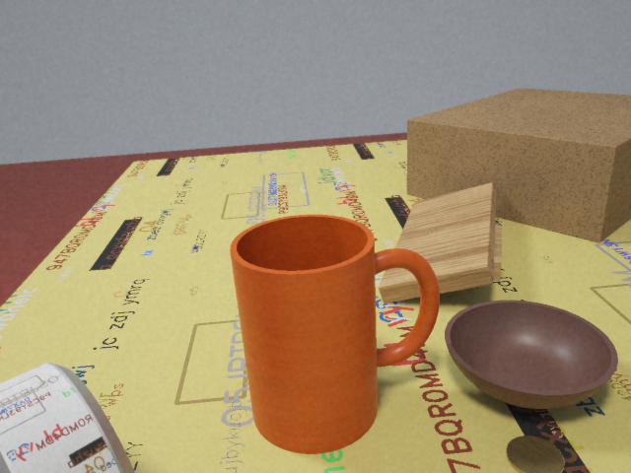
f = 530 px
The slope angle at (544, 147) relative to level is 90 degrees.
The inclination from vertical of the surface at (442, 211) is 72 degrees.
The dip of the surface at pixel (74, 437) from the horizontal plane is 34 degrees.
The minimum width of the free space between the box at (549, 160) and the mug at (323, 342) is 0.24m.
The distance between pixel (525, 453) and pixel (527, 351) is 0.08m.
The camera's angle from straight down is 67 degrees.
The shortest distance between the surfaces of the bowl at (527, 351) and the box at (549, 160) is 0.17m.
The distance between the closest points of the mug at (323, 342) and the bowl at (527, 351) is 0.01m.
